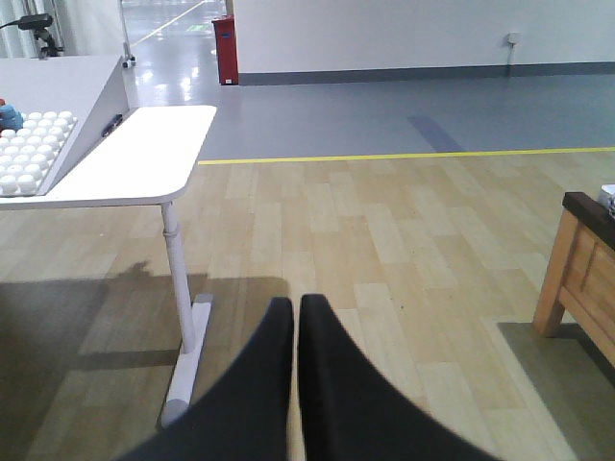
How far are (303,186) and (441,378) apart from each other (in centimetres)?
129.8

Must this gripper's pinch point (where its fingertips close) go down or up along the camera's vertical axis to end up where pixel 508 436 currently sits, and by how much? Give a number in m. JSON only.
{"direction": "down", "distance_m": 0.501}

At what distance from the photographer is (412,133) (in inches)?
120.90

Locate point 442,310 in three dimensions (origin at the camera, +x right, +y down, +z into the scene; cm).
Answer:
(46.1, 32.0, 152.5)

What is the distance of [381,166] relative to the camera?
2598 millimetres

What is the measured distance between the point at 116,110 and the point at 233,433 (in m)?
1.241

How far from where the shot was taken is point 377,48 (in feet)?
13.902

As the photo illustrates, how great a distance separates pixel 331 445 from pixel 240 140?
299.9 cm

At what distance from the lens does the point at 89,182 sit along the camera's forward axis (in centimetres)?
88.0

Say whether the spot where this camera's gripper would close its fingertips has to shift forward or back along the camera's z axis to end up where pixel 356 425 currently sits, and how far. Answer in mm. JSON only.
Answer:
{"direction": "back", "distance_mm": 55}

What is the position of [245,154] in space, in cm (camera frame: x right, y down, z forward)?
(-31.0, -33.4, 281.1)

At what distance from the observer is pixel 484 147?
2822 mm

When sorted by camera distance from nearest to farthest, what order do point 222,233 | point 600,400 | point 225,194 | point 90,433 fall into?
point 90,433 → point 600,400 → point 222,233 → point 225,194

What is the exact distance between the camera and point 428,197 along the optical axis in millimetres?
2253

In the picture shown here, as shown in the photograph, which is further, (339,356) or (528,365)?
(528,365)

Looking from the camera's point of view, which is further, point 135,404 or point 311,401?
point 135,404

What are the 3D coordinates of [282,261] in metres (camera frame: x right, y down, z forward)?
(-0.056, 0.193, 1.787)

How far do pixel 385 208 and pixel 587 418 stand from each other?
1.147 m

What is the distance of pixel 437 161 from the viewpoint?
2662 millimetres

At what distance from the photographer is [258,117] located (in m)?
3.427

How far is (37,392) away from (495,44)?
434.9 cm

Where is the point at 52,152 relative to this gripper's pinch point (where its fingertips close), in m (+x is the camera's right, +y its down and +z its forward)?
(-0.463, -0.140, 0.781)

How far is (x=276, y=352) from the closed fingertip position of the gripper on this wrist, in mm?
33

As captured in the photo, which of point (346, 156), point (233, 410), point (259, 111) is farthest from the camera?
point (259, 111)

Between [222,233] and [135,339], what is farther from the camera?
[222,233]

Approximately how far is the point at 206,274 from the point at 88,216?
0.745 meters

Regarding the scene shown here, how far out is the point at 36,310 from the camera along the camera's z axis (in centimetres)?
155.3
